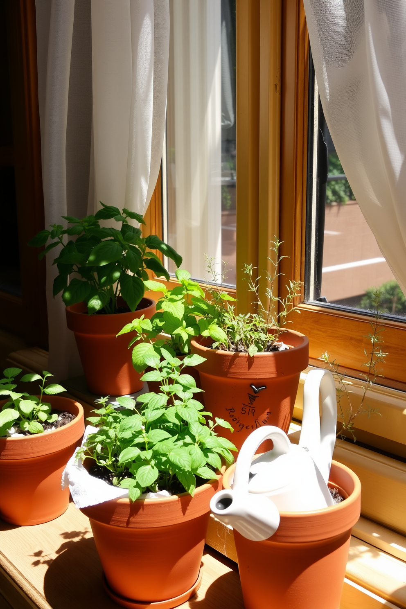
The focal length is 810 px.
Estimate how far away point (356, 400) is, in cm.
122.9
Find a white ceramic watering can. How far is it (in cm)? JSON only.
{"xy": [283, 467], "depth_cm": 97.9}
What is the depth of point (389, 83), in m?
1.013
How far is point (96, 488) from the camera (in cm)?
103.3
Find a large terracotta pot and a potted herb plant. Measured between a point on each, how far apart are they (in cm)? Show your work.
Large terracotta pot: pixel (252, 385), depth ~ 114.6 cm
Potted herb plant: pixel (251, 354), depth ~ 112.6 cm
Gap across the image ~ 4.4 cm
Depth gap = 114.6 - 112.6 = 2.0 cm
Distance = sqrt(gap across the image**2 + depth gap**2) = sqrt(4.4**2 + 2.0**2) = 4.8 cm
